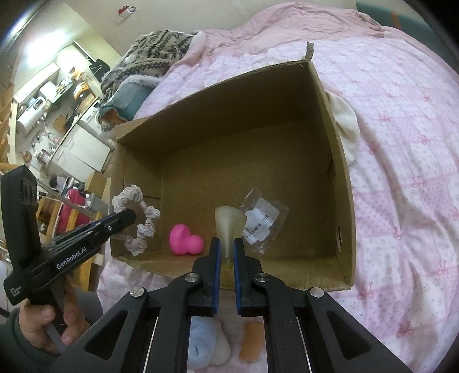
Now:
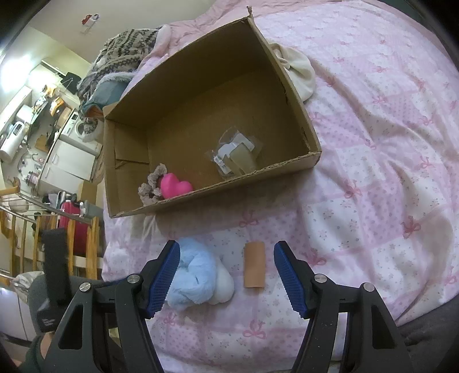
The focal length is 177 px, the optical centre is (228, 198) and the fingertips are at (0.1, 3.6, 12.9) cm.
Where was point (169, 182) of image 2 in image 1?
[180, 235]
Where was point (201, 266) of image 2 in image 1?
[203, 339]
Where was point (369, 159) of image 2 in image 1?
[392, 258]
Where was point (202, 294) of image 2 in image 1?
[200, 363]
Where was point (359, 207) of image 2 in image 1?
[366, 310]
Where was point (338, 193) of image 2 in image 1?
[351, 292]
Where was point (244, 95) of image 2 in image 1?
[279, 150]
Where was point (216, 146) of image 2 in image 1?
[236, 205]
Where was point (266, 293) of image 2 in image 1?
[258, 365]
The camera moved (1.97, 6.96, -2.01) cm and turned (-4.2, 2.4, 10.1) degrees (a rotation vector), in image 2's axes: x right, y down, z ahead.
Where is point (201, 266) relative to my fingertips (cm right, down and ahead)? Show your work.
In image 1: (203, 339)
Lens distortion: too large to triangulate
Depth ≈ 17.1 cm
Right of the camera ≈ -2.7 cm
Down from the camera ≈ 7.0 cm
Offset = (right, down, depth) - fingertips = (-2.7, 7.0, 17.1) - (0.1, 3.6, 12.9) = (-2.8, 3.4, 4.2) cm
Would closing now pinch that exact spot? no
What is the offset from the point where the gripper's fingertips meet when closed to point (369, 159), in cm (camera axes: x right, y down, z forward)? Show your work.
In image 1: (392, 258)
Lens distortion: too large to triangulate
Depth ≈ 15.6 cm
Right of the camera ≈ 16.8 cm
Down from the camera ≈ -4.7 cm
Offset = (right, down, depth) - fingertips = (16.8, -4.7, 15.6) - (0.1, 3.6, 12.9) = (16.7, -8.3, 2.7) cm
Would closing now pinch that exact spot? no
